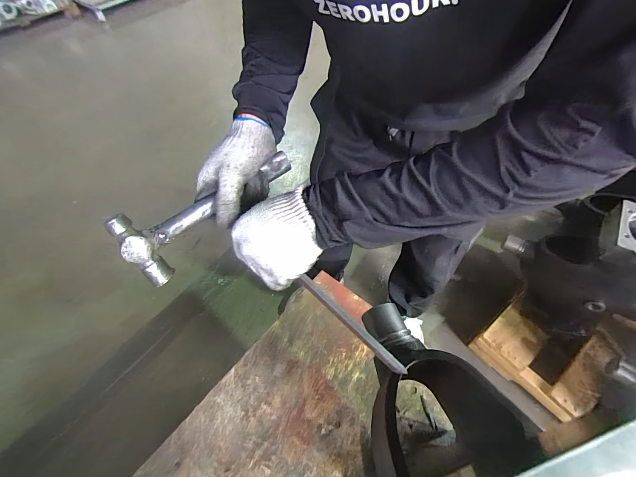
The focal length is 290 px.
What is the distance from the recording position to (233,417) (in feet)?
1.694

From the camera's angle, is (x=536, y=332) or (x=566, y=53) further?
(x=536, y=332)

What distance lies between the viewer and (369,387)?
0.534 metres

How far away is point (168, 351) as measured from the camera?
1158 millimetres

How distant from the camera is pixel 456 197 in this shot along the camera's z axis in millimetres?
232

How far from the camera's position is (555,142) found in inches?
7.53

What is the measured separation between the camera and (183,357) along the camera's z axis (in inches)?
45.53

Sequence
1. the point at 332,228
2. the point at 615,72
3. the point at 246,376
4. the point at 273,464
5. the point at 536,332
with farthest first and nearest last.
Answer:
the point at 536,332, the point at 246,376, the point at 273,464, the point at 332,228, the point at 615,72

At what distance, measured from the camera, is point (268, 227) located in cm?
29.4

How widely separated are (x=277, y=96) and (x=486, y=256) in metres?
1.182

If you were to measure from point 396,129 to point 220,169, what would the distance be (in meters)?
0.309

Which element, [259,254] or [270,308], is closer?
[259,254]

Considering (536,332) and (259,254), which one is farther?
(536,332)

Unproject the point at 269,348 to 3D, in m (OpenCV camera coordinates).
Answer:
(-0.095, 0.218, 0.581)

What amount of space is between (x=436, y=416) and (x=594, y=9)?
551 millimetres

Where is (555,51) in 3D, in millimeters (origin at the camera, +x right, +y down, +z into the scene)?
(153, -121, 190)

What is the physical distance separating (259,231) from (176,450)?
45.2cm

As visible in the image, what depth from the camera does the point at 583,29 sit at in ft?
0.557

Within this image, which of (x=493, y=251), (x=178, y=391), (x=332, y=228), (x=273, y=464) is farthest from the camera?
(x=493, y=251)

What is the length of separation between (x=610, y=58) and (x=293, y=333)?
56.1 cm

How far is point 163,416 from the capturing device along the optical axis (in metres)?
1.024

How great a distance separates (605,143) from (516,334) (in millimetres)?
953

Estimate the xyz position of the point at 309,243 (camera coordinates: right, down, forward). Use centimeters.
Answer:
(-0.9, 0.5, 29.6)
